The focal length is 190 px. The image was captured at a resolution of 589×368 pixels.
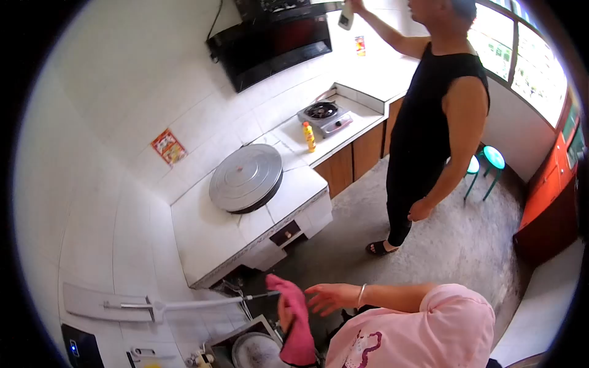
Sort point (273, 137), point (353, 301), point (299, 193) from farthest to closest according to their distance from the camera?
point (273, 137) → point (299, 193) → point (353, 301)

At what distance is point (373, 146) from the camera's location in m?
1.62

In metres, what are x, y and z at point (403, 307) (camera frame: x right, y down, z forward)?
(0.249, 0.275, 0.359)

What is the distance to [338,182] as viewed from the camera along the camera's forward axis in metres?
1.73

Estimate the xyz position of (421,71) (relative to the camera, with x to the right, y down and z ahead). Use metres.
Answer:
(0.462, -0.482, 0.504)

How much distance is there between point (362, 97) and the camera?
1.40m

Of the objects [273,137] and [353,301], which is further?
[273,137]

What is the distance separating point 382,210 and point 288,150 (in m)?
0.96

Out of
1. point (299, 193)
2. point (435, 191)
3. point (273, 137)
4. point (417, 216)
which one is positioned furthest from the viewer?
point (273, 137)

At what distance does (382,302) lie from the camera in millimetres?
370

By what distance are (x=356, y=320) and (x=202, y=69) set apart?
1492 mm

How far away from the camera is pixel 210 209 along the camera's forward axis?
1.18 metres

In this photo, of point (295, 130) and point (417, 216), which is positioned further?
point (295, 130)

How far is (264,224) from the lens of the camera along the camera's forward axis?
1079 millimetres

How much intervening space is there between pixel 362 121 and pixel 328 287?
1.29m

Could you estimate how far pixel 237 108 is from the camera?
1233 millimetres

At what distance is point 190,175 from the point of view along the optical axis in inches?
56.97

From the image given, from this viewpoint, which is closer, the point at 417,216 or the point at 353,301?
the point at 353,301

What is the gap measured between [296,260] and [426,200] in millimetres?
1363

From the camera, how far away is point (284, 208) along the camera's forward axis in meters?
1.10

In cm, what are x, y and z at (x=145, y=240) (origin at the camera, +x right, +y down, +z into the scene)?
(-99.4, 28.2, 86.8)

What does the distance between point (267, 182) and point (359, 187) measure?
99.7 cm

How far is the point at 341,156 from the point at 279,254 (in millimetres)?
959
